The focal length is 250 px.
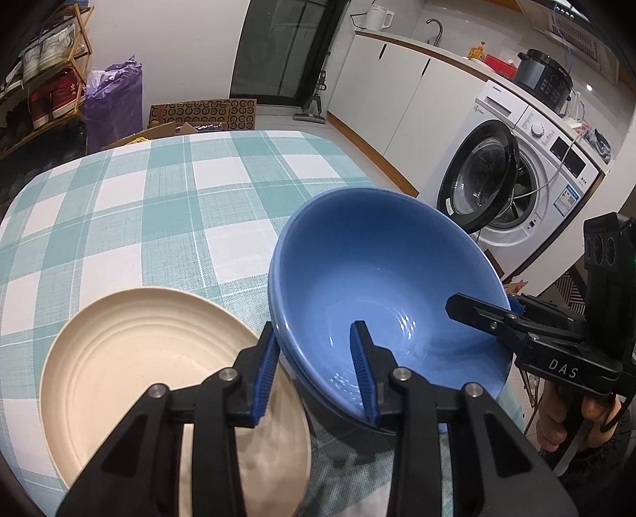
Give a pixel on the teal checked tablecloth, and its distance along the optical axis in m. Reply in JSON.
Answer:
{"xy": [159, 199], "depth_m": 0.253}

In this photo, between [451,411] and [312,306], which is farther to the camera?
[312,306]

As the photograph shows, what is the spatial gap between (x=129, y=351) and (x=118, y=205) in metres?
0.20

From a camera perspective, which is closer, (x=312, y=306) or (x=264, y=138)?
(x=312, y=306)

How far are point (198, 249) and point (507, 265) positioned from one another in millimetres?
1075

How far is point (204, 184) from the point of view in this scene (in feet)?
0.95

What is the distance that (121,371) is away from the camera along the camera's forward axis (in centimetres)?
12.7

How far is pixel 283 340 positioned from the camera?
97 millimetres

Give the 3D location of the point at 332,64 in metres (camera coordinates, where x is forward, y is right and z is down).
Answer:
(1.418, 0.124, -1.544)

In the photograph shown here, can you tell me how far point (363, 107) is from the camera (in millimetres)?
1430

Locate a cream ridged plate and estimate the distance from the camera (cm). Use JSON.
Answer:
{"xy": [139, 358], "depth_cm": 13.9}

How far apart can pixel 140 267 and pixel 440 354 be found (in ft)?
0.92

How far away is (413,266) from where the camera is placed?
20.3 cm

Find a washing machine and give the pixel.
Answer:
(517, 191)

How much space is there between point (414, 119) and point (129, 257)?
56.44 inches

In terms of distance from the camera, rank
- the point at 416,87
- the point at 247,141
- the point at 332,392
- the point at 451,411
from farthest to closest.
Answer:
the point at 416,87, the point at 247,141, the point at 332,392, the point at 451,411

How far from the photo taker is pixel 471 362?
14.0cm

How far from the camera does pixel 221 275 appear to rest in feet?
0.71

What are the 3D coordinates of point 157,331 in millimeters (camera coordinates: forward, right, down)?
(151, -120, 51)

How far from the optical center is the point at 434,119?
3.311 feet
